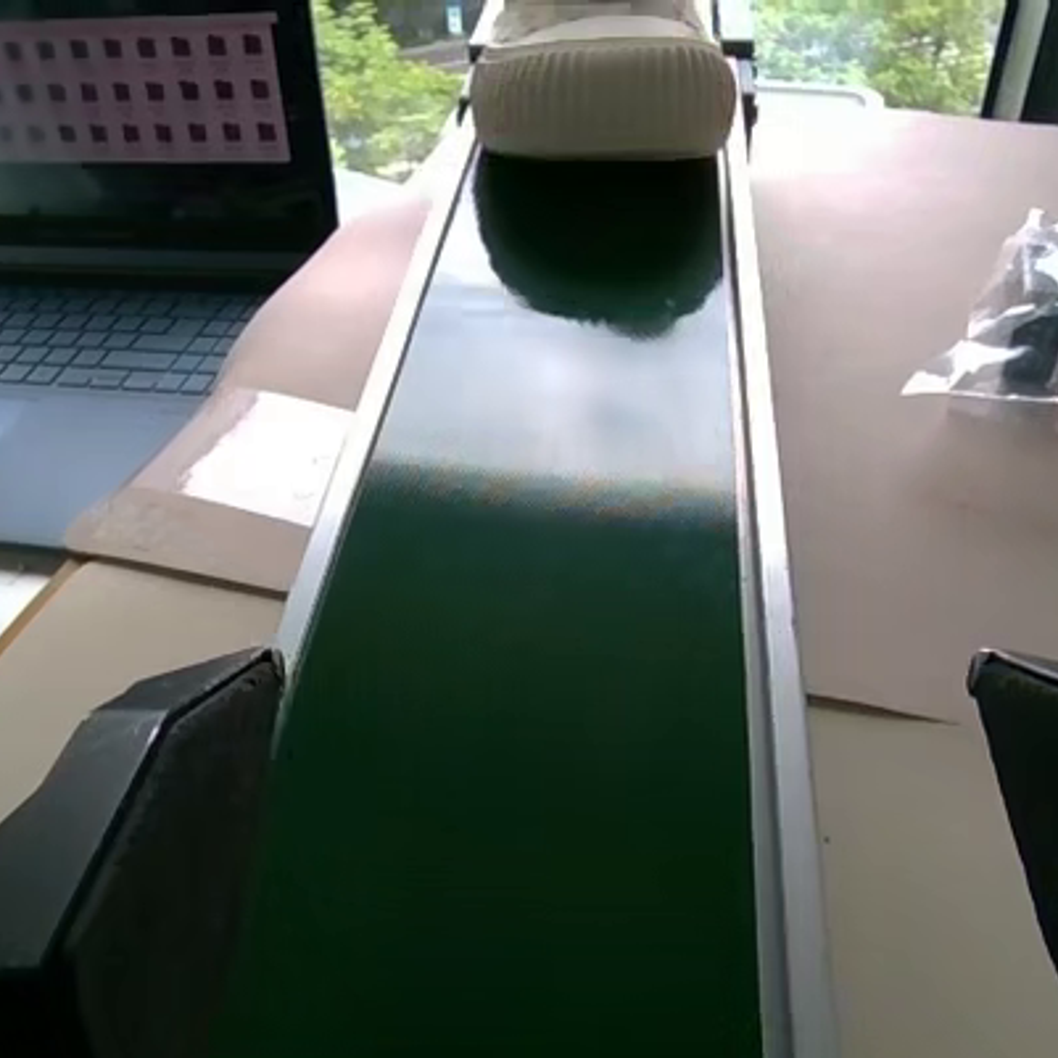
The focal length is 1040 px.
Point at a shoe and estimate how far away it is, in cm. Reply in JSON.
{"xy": [579, 77], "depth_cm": 29.3}
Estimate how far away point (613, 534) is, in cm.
20.0
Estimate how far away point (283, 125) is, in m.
0.526
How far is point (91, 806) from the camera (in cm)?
6.8
